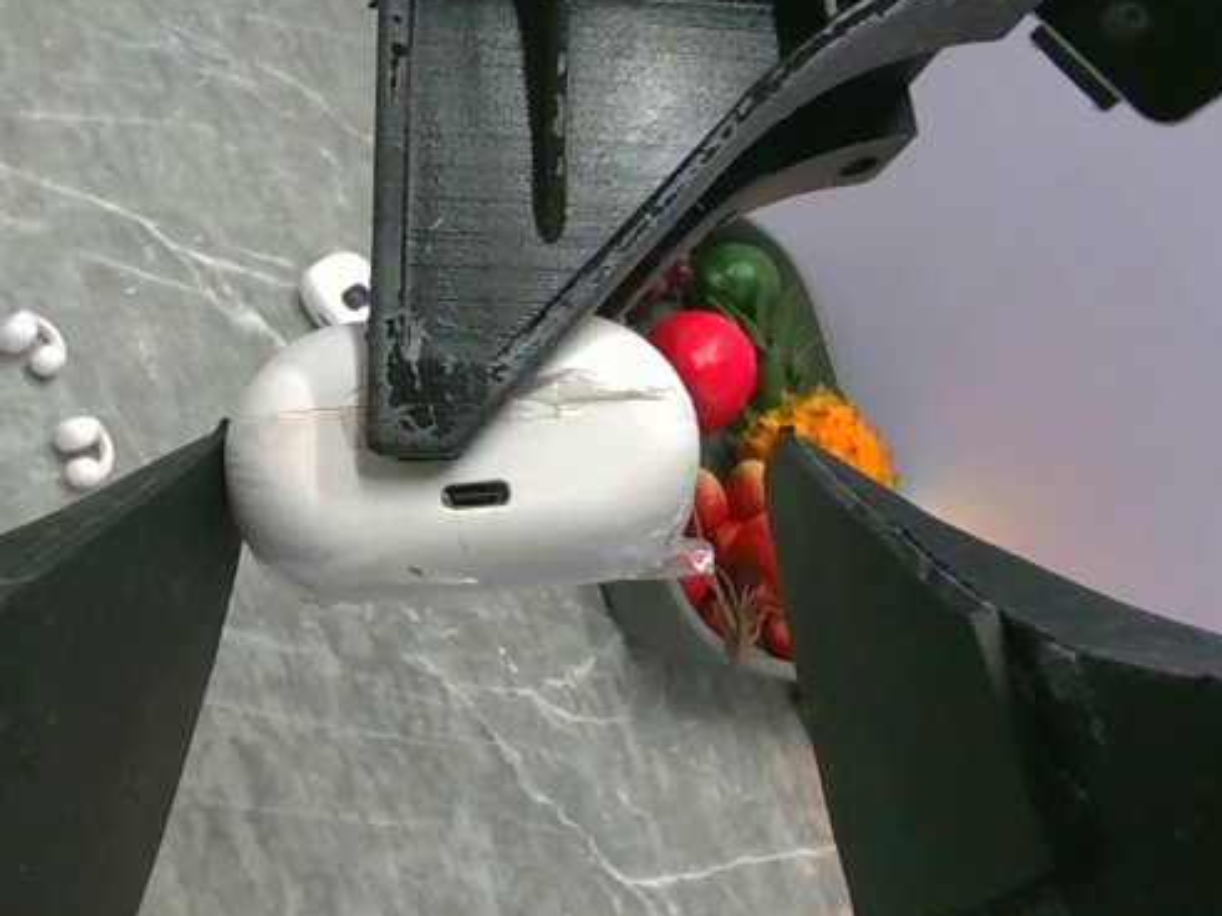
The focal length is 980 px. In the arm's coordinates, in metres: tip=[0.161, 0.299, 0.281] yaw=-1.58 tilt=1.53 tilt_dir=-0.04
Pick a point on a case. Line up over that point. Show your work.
Case: pixel (469, 459)
Spot straight below the gripper: (500, 461)
Gap right in the picture: about -0.015 m
Gap up in the picture: about -0.010 m
Picture right, in the arm's axes = (cos(yaw), sin(yaw)) = (cos(-1.58), sin(-1.58)) = (-0.009, -1.000)
Picture up, in the arm's axes = (-sin(yaw), cos(yaw)) = (1.000, -0.009)
Move = gap right * picture right + gap up * picture up = -0.015 * (-0.009, -1.000) + (-0.010) * (1.000, -0.009) = (-0.010, 0.015) m
Target = tip + move = (0.161, 0.299) + (-0.010, 0.015) = (0.151, 0.314) m
Length of the move = sqrt((-0.010)^2 + 0.015^2) = 0.018 m
Lined up already (within 0.02 m)? 0.018 < 0.02, so yes
